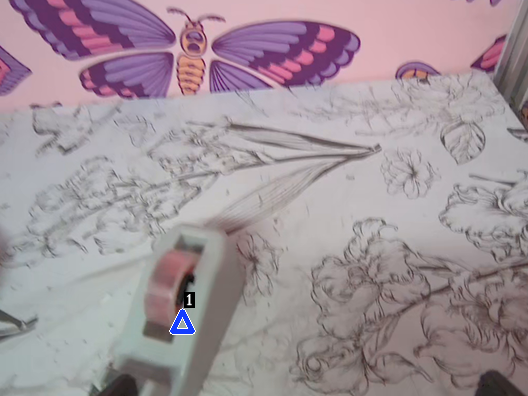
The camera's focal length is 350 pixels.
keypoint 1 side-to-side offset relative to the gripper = 8.1 cm to the left.
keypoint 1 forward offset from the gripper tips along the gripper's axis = 10.5 cm.
